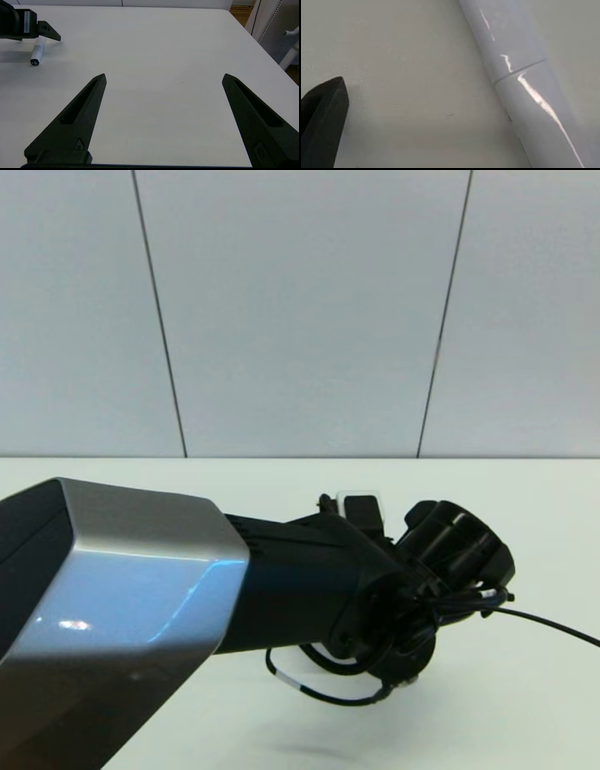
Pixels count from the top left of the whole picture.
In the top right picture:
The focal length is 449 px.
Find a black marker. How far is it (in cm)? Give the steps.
Position in the image: (551, 132)
Edge pixels: (529, 162), (584, 137)
Apparent size = √((584 − 529)² + (162 − 137)²) = 60 px
True size ≈ 1.6 cm
Distance = focal length × true size / apparent size = 449 × 1.6 / 60 = 12.0 cm
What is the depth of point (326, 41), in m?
0.132
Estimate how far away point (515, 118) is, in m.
0.121
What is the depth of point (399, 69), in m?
0.131
